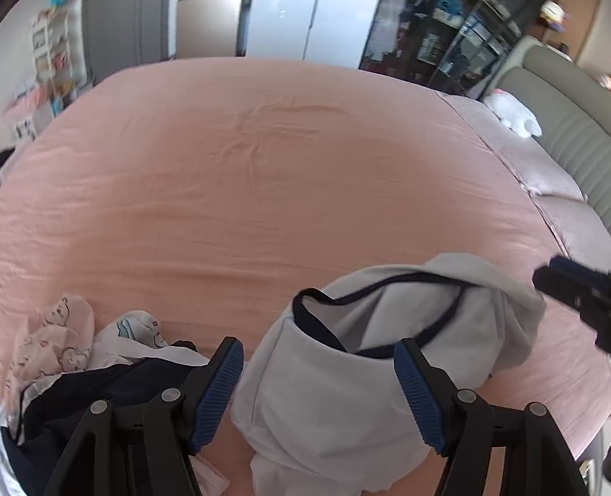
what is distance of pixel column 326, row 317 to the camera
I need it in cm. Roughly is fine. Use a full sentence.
Seen from the camera, pixel column 326, row 317 lies at a depth of 19cm.
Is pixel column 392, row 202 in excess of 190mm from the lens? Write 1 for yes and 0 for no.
1
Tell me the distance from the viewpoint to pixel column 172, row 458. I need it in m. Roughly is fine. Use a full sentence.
Measured from the camera, pixel column 172, row 458 is 0.04m away.
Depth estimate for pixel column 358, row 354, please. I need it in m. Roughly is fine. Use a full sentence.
Pixel column 358, row 354 is at a depth of 0.16m.
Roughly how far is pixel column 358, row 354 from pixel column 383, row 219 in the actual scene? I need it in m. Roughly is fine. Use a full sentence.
The real-world distance between pixel column 358, row 354 and pixel column 383, row 219 is approximately 0.26m.
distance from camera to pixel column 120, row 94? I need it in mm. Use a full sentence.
Pixel column 120, row 94 lies at roughly 574mm from the camera.
